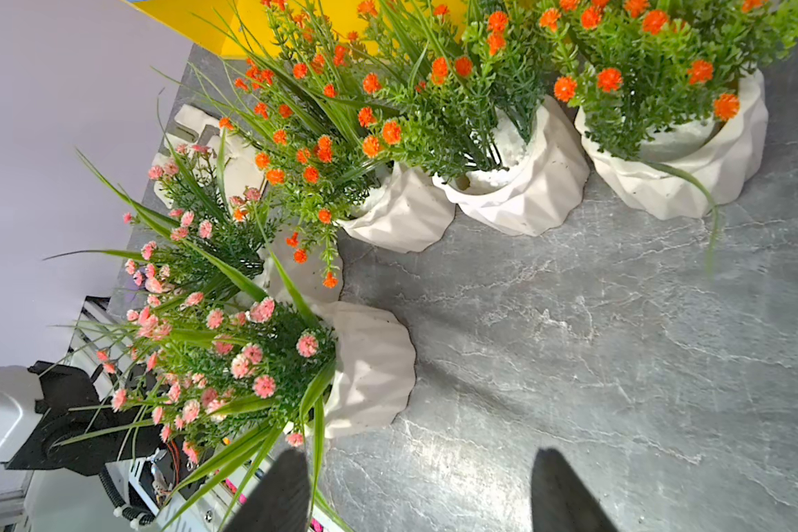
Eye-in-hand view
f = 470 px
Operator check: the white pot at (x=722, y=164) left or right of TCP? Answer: right
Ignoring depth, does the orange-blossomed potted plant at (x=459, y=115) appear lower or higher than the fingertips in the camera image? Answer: Higher
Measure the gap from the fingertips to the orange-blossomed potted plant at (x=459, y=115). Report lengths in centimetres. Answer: 17.0
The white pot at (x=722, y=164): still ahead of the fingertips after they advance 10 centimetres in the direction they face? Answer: Yes
